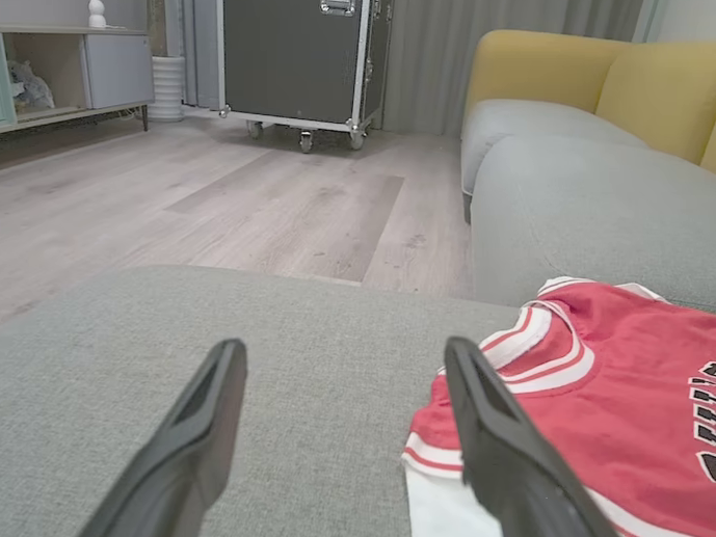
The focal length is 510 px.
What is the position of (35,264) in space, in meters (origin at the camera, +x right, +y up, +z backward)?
(-0.790, 0.011, -1.222)

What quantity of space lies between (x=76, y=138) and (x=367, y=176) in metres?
1.440

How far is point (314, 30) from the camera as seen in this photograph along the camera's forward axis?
2.409m

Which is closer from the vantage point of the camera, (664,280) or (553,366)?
(553,366)

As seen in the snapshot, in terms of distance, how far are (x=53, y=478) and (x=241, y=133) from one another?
286.9 cm

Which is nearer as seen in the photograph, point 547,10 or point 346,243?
point 346,243

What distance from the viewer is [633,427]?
0.893 ft

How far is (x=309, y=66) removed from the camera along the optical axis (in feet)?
8.111

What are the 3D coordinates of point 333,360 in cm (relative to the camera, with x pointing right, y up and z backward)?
(-1.6, -5.9, -31.9)

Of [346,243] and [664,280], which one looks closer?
[664,280]

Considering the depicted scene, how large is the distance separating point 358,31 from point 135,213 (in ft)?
4.529

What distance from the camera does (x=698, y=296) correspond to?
0.588m

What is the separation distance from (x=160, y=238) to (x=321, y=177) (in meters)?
0.935

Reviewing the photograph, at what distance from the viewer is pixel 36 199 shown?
5.378ft

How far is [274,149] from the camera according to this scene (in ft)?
8.665

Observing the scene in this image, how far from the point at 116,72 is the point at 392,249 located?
1755 mm

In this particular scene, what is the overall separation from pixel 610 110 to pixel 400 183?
38.64 inches

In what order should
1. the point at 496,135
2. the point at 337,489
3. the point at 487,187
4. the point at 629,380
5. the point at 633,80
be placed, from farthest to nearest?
the point at 633,80, the point at 496,135, the point at 487,187, the point at 629,380, the point at 337,489

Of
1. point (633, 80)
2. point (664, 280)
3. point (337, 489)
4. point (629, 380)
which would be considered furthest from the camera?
point (633, 80)

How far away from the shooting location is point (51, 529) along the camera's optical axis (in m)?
0.189

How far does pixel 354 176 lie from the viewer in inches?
89.97

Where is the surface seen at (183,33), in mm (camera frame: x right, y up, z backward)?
(-1178, 1583, -3532)

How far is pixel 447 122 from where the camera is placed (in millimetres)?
3505
